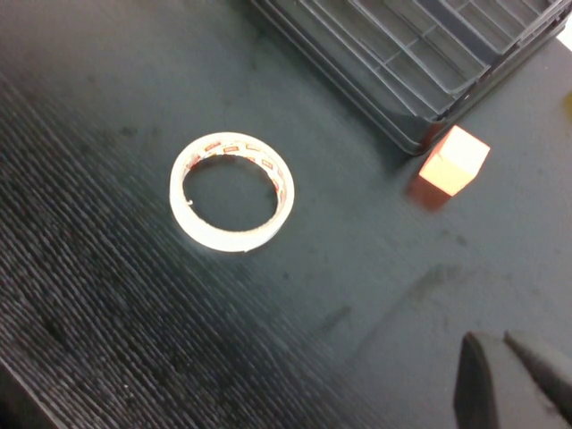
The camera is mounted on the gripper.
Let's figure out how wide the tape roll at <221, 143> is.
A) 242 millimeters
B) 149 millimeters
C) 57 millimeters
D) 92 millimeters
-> D) 92 millimeters
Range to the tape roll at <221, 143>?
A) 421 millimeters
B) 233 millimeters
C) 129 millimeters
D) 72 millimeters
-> A) 421 millimeters
